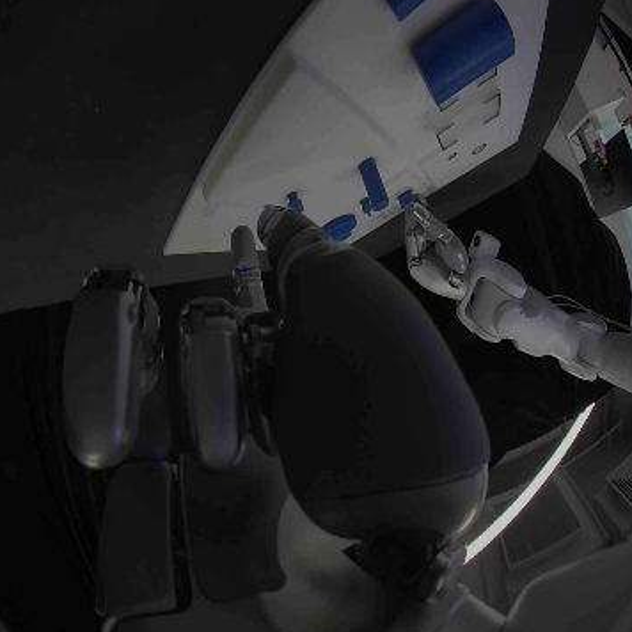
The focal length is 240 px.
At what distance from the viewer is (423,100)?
15.3 centimetres

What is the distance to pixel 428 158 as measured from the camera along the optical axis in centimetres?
25.0

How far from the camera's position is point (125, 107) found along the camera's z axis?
82 mm

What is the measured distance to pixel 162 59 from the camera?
2.83 inches

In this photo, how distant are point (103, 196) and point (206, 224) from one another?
10.4cm

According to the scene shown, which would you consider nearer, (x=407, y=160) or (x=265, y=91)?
(x=265, y=91)

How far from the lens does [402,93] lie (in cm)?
14.1

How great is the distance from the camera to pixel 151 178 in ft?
0.453

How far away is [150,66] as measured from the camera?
0.235ft

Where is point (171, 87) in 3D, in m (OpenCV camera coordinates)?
(-0.077, -0.097, 0.088)

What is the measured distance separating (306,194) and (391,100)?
0.103 metres

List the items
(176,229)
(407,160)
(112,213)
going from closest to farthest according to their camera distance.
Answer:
1. (112,213)
2. (176,229)
3. (407,160)

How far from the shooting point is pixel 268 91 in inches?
4.01

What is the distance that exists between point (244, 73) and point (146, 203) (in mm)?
121

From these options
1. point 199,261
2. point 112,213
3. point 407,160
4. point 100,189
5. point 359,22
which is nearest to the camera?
point 359,22

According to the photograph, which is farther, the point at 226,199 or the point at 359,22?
the point at 226,199

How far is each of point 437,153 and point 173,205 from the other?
29.4 centimetres

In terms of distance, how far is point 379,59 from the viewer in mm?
109

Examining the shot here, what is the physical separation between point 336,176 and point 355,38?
0.111 metres

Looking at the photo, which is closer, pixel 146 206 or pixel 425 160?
pixel 146 206

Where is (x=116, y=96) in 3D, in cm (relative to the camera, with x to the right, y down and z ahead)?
(-10.4, -8.9, 7.4)

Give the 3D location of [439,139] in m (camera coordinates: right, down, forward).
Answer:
(0.118, -0.128, 0.181)

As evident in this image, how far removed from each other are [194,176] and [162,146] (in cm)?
4.0
